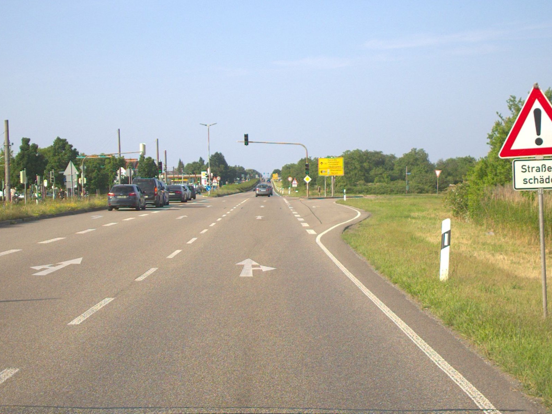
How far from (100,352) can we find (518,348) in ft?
12.0

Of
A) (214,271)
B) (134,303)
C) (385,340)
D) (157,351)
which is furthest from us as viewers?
(214,271)

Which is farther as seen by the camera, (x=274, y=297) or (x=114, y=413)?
(x=274, y=297)

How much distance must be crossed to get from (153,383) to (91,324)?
3.68m

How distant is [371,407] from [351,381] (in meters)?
0.93

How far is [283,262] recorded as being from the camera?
22.6m

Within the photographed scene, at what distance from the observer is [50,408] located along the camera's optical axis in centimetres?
777

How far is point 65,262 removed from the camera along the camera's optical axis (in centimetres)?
2199

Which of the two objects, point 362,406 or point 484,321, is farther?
point 484,321

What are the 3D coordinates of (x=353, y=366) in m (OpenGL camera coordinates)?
(0.64, -1.33, -9.89)

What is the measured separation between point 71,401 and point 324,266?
13.7m

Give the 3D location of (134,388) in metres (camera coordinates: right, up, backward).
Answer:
(-1.05, -1.33, -8.71)

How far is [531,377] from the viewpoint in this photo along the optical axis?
901 cm

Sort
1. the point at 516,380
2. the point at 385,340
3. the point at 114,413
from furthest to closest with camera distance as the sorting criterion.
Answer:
the point at 385,340 > the point at 516,380 > the point at 114,413

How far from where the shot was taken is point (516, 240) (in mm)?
28911

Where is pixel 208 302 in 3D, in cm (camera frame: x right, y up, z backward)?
(-85, -121, -1498)

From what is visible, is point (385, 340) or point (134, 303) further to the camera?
point (134, 303)

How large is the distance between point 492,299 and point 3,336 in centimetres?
589

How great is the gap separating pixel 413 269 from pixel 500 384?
31.6 feet

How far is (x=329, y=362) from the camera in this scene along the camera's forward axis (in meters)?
10.1

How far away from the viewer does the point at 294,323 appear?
503 inches

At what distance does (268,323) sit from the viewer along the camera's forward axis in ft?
41.9

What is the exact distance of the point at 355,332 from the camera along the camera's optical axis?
12.2 m
